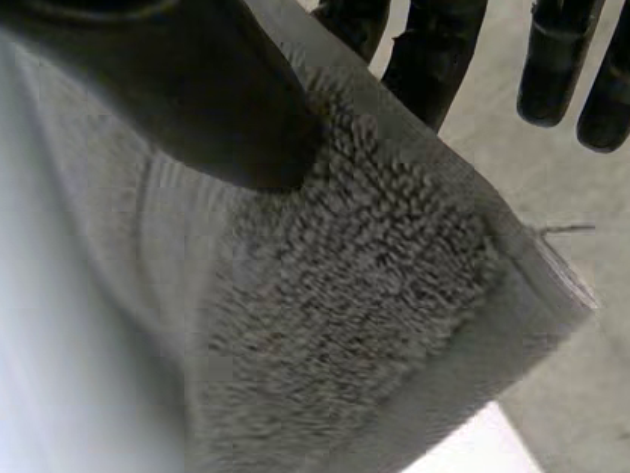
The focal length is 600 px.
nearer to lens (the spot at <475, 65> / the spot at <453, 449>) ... The spot at <453, 449>.
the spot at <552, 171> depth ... 0.686 metres.
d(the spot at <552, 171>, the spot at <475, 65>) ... 0.173 metres.
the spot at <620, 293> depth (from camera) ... 0.630 metres.
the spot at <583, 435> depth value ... 0.641 metres.
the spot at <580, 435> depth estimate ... 0.643 metres.
